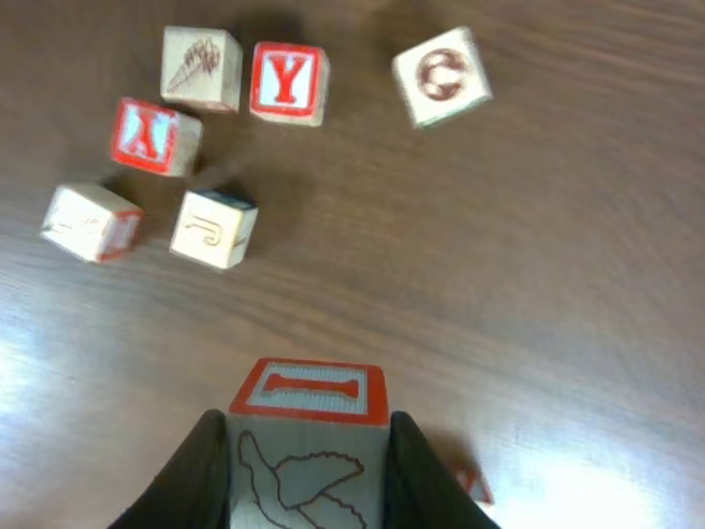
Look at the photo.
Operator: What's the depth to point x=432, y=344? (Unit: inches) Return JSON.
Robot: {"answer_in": 9.9}
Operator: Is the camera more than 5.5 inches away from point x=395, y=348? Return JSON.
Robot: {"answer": true}
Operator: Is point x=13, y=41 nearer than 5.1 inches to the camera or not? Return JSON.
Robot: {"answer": false}
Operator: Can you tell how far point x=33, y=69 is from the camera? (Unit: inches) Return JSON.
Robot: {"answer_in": 9.5}
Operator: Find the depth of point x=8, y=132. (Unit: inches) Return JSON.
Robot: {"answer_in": 9.8}
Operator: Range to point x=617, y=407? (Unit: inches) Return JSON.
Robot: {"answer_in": 9.9}
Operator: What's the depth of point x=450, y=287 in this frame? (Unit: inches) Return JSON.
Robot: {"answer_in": 9.8}
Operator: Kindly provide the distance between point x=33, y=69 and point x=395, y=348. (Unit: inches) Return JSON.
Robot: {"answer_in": 9.8}
